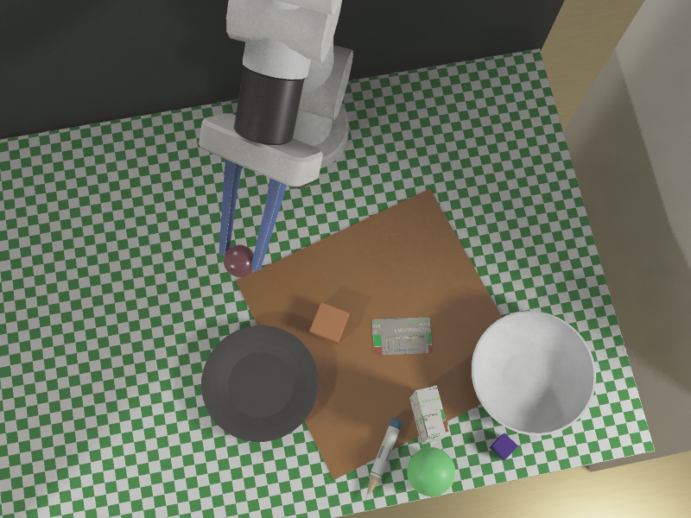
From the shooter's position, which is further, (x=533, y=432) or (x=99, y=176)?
(x=99, y=176)

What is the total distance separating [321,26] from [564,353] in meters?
0.646

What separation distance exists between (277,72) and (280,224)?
44.1cm

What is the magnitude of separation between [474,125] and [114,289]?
2.005ft

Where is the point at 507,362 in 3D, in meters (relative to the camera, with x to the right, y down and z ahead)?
(0.237, 0.151, 1.377)

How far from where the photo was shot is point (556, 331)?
136.7cm

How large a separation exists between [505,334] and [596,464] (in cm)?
90.8

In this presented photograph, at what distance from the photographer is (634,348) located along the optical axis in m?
1.778

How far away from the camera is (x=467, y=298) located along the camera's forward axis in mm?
1406

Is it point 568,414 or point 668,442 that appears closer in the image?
point 568,414

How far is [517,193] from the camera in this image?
4.781 ft

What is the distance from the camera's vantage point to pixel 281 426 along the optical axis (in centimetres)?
133.0

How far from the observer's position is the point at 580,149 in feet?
6.122

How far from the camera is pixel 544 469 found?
134.2 cm

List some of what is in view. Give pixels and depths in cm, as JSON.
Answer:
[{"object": "card", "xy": [402, 336], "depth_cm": 138.6}, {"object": "marker", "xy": [383, 454], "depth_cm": 132.2}, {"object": "box", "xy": [428, 414], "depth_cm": 127.0}, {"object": "ball", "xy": [431, 471], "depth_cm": 127.0}]

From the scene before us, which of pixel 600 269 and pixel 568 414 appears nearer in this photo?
pixel 568 414

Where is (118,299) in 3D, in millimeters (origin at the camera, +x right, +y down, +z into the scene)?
(-335, 59, 1390)

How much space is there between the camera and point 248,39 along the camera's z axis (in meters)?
1.017
